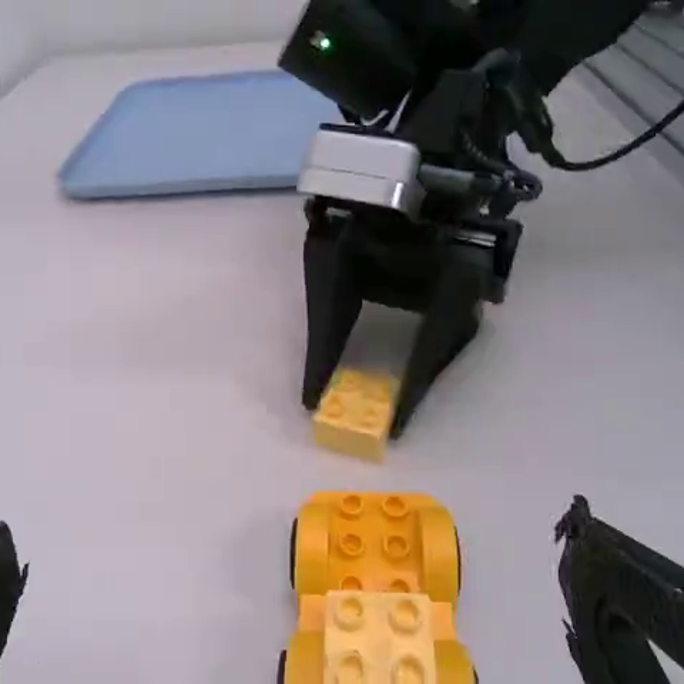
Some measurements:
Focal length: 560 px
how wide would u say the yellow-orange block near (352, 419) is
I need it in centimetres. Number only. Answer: 3.2
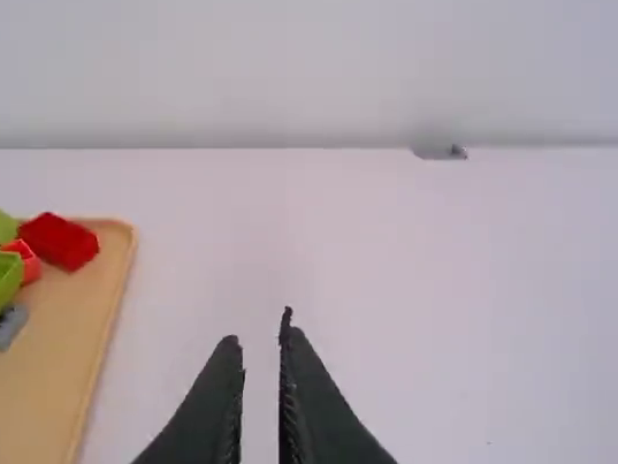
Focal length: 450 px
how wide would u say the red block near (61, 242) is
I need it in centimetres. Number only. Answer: 3.8
